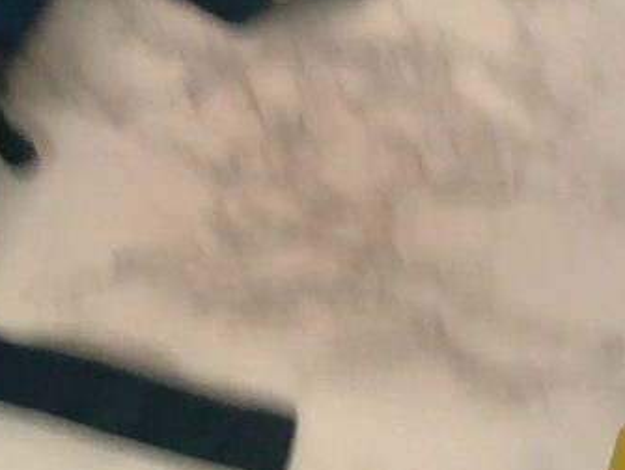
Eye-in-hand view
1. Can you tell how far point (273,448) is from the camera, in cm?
24.2 centimetres
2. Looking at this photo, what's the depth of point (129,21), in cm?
28.0 centimetres
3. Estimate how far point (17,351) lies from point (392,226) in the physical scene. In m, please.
0.139 metres
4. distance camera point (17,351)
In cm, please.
22.8 centimetres
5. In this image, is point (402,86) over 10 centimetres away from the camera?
Yes
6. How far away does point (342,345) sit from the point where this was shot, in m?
0.260 metres
